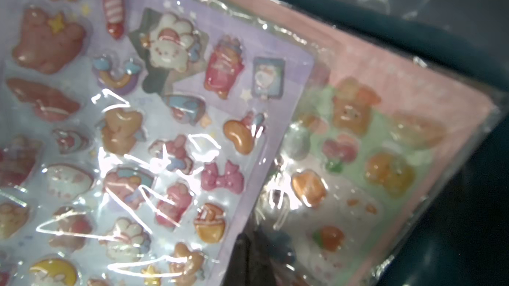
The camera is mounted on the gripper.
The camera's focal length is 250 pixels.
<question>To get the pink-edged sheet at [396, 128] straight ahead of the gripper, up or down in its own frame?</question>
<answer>Up.</answer>
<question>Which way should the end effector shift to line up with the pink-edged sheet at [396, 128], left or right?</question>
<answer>Right.</answer>
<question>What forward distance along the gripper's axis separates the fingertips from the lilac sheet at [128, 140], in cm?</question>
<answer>1.5 cm.</answer>
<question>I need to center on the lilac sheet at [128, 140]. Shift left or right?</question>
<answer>Left.</answer>
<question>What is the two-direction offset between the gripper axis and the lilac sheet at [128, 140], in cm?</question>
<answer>Left 4.5 cm and up 3.7 cm.</answer>
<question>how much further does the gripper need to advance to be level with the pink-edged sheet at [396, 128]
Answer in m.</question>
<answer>0.006 m.</answer>
